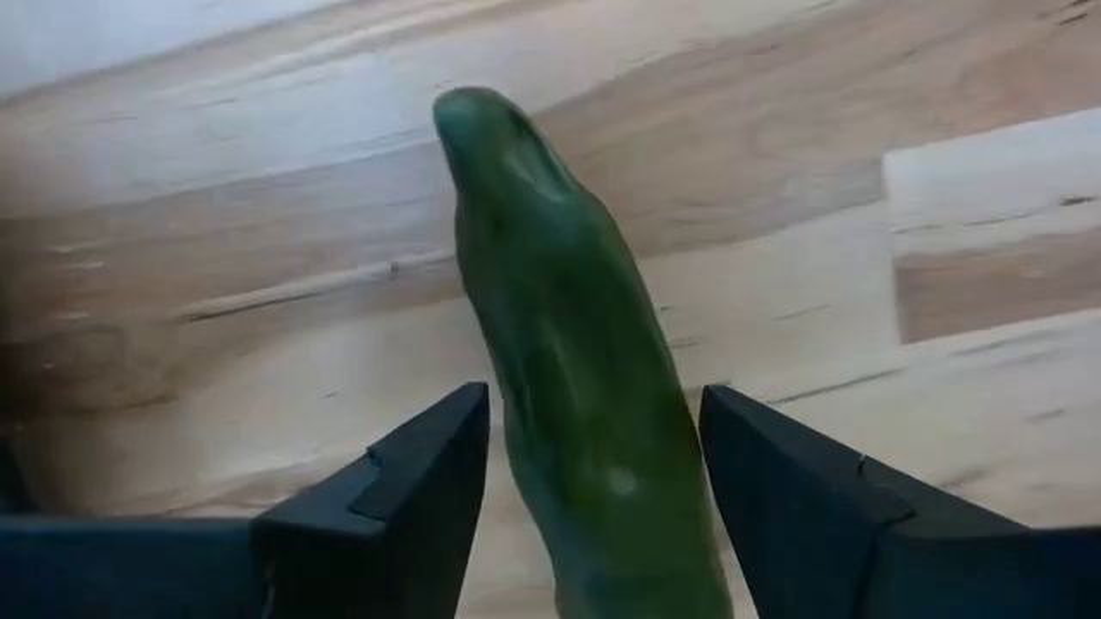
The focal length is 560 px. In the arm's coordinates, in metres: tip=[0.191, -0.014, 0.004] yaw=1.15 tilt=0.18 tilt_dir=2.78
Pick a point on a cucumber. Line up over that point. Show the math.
Cucumber: pixel (577, 372)
Going straight down, the gripper lands at: (605, 412)
Offset right in the image ≈ -0.006 m
Offset up in the image ≈ 0.008 m
Image right, in the arm's axes = (cos(yaw), sin(yaw)) = (cos(1.15), sin(1.15)) = (0.408, 0.913)
Image up, in the arm's axes = (-sin(yaw), cos(yaw)) = (-0.913, 0.408)
Move = offset right · image right + offset up · image up = -0.006 · (0.408, 0.913) + 0.008 · (-0.913, 0.408) = (-0.010, -0.002) m
Target = tip + move = (0.191, -0.014) + (-0.010, -0.002) = (0.181, -0.016) m
Length of the move = √((-0.010)² + (-0.002)²) = 0.010 m
Lined up already (within 0.02 m)? 0.010 < 0.02, so yes
